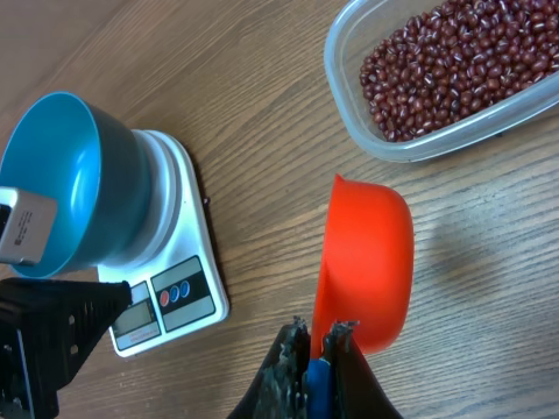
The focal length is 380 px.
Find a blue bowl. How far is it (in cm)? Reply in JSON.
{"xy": [75, 156], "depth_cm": 39.2}
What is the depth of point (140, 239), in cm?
34.9
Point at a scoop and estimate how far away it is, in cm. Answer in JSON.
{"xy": [365, 289], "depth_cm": 11.3}
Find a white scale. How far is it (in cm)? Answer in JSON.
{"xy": [164, 265], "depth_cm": 36.0}
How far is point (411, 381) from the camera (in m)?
0.27
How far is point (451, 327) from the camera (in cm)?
25.7
